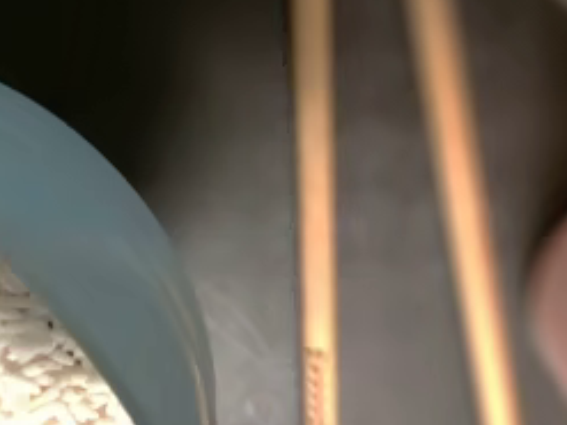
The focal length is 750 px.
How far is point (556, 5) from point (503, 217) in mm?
47

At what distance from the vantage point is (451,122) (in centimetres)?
16.5

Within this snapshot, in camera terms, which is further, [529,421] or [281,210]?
[529,421]

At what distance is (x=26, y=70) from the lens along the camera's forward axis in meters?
0.154

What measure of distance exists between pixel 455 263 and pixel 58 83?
0.322 ft

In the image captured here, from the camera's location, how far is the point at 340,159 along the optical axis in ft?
0.550

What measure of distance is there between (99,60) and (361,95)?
5.7 cm

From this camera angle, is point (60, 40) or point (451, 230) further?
point (451, 230)

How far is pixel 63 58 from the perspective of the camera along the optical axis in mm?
154

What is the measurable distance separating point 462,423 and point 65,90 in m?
0.125

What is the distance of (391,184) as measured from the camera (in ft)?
0.561

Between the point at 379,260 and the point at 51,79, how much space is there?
3.31 inches

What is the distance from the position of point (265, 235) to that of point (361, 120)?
3.3 cm

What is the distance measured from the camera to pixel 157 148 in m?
0.162

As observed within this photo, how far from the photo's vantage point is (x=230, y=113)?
0.531ft

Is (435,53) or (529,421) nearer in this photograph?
(435,53)

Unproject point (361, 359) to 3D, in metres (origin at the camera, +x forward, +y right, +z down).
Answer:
(0.183, 0.018, 0.035)

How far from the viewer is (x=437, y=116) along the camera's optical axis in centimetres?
16.5

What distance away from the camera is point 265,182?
167mm

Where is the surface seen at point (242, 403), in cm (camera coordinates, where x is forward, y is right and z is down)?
(18.3, -1.1, 4.7)

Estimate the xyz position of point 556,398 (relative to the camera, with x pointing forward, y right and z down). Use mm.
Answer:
(193, 67, 46)
